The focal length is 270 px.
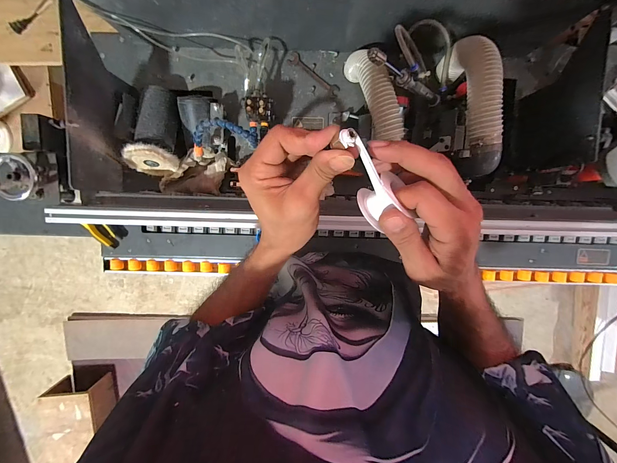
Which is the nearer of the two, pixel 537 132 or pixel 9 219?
pixel 537 132

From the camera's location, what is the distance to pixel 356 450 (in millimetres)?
164

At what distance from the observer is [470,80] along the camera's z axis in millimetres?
491

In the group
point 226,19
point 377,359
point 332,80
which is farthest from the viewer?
point 332,80

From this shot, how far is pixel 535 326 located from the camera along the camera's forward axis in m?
1.494

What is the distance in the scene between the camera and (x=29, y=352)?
4.937ft

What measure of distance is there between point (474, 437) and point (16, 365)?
7.469 ft

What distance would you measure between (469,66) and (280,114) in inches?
15.59

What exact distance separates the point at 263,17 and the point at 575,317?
6.558ft

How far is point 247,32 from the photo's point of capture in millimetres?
571

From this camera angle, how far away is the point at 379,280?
411mm

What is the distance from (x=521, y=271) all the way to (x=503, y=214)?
0.162m

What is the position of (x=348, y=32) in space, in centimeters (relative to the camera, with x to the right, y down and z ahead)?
(9.0, -45.1, 60.3)

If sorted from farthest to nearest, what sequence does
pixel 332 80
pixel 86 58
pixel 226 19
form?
pixel 332 80 > pixel 226 19 > pixel 86 58

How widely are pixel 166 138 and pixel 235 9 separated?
29.2cm

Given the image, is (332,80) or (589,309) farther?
(589,309)

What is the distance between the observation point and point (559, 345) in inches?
58.22

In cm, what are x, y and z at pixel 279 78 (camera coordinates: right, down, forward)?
(-6.8, -36.1, 62.9)

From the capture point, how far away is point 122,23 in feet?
1.614

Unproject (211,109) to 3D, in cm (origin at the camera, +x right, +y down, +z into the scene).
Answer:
(-21.3, -26.8, 58.6)

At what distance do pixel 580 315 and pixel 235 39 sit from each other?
202.9cm

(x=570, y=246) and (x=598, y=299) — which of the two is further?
(x=598, y=299)

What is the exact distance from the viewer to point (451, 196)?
8.40 inches
